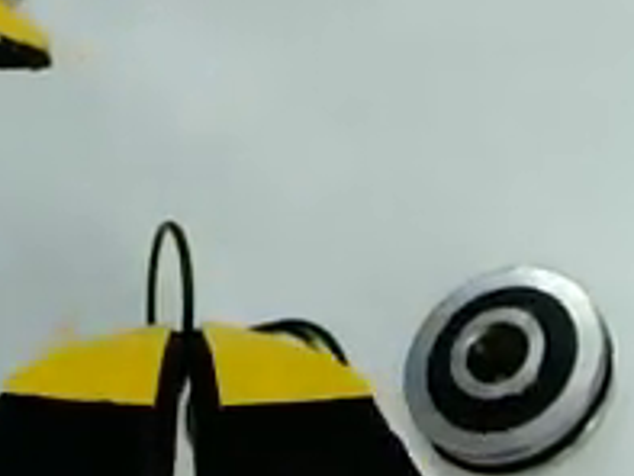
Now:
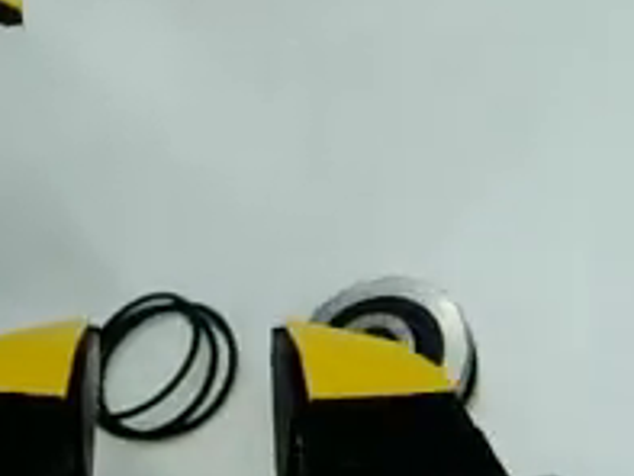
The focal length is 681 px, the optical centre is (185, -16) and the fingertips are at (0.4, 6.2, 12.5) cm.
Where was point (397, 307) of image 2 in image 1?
[524, 299]
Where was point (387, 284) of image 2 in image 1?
[511, 274]
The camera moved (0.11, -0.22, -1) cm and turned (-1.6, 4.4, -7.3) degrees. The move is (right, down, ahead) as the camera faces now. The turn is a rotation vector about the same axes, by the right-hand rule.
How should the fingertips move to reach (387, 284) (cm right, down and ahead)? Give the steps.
In image 1: (511, 274)
Lens distortion: significant, but it mostly cancels in the depth
With the camera's turn undone = (511, 274) rotated by (1.6, -4.4, 7.3) degrees = (410, 277)
Parallax in x = 410 - 387 = 23 px
Pixels from centre = 410 - 185 = 225 px
Depth = (focal length * move right - pixels from centre * move ahead) / parallax = (681 * 0.11 - 225 * (-1)) / 23 = (74.91 - (-225)) / 23 = 299.91 / 23 = 13.0 cm
Right of the camera: about 4.3 cm
Down from the camera: about 6.4 cm
From the fingertips = (right, down, depth) - fingertips = (4.3, 6.4, 13.0) - (0.4, 6.2, 12.5) = (3.9, 0.2, 0.5) cm
If I closed now, would that point be between the fingertips? maybe
